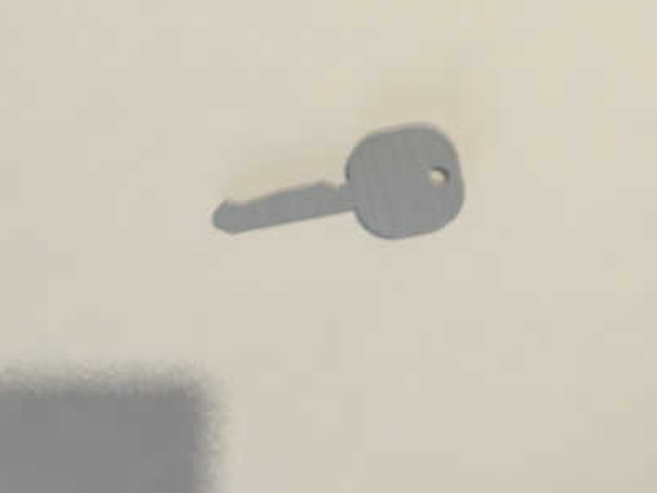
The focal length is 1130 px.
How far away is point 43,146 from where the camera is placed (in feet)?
0.751

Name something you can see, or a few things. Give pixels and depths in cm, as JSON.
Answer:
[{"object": "key", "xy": [371, 186], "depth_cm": 21.9}]

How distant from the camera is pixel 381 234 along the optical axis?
0.730 ft

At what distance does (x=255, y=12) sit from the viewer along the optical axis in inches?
8.39

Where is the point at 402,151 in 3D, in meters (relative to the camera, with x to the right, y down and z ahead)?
(0.014, -0.018, 0.216)

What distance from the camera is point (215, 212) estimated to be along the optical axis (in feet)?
0.741

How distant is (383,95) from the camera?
0.708ft

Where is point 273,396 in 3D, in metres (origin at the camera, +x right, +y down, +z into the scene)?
(-0.011, 0.032, 0.244)

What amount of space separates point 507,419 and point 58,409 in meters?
0.096

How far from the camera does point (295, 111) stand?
0.219 m

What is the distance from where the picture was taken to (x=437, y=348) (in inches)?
9.23

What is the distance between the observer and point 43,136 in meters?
0.228
